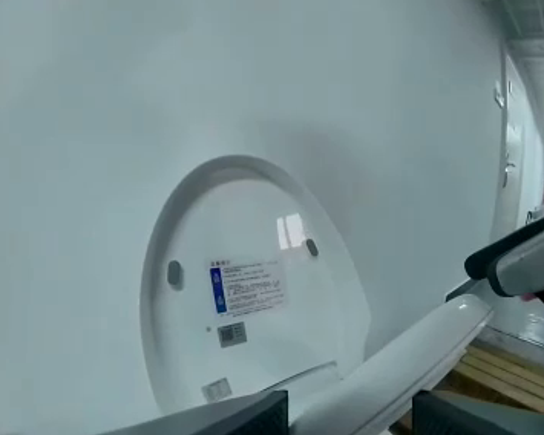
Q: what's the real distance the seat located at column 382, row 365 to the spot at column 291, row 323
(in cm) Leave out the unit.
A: 40.2
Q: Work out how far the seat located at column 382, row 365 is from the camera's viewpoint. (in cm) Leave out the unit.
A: 7.6
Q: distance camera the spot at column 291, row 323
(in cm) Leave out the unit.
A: 44.7
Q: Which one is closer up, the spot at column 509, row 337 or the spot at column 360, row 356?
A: spot at column 360, row 356
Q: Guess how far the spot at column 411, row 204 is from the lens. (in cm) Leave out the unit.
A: 77.0
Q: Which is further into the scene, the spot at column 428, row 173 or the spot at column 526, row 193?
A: spot at column 526, row 193
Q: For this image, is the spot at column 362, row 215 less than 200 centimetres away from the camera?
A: yes
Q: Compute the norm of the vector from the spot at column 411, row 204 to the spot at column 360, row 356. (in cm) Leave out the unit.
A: 59.9
